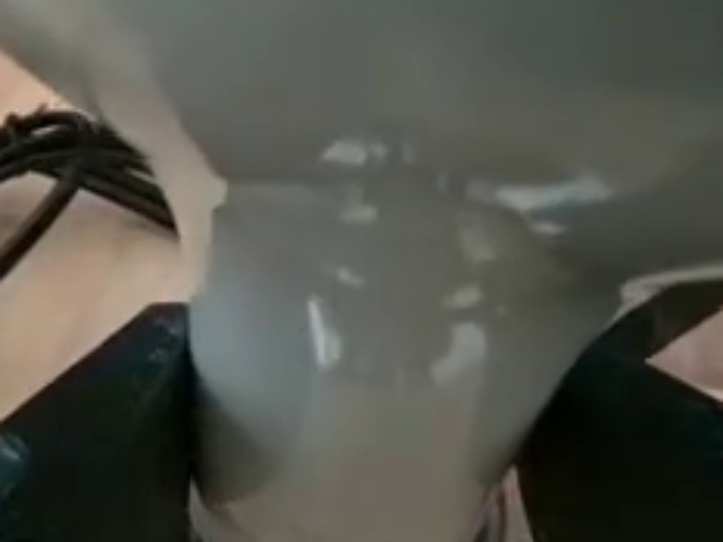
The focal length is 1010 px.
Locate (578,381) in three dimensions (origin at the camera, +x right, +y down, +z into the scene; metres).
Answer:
(0.018, 0.009, 0.089)

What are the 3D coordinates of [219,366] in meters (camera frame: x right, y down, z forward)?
(-0.012, 0.008, 0.082)

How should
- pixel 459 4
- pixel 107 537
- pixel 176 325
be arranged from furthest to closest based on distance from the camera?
pixel 176 325
pixel 107 537
pixel 459 4

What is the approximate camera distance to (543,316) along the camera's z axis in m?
0.07

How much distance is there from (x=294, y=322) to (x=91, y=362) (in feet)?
0.08

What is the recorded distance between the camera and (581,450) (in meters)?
0.09

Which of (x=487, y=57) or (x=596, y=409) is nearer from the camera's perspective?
(x=487, y=57)

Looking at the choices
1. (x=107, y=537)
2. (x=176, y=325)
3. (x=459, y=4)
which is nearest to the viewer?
(x=459, y=4)

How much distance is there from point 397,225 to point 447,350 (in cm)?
1.3

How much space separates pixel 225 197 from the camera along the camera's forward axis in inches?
2.63

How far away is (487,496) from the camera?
9.3cm

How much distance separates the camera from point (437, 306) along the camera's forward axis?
0.228 feet

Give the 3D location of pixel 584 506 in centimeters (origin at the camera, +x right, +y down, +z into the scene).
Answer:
(1.8, 1.9, 8.8)

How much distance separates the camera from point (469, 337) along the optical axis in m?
0.07

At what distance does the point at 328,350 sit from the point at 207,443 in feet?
0.08

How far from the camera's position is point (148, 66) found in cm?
5.6

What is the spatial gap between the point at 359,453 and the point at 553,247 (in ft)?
0.08

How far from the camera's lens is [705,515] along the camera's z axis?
0.07 metres

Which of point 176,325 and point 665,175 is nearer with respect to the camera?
point 665,175

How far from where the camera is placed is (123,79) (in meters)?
0.06

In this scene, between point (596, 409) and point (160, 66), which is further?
point (596, 409)
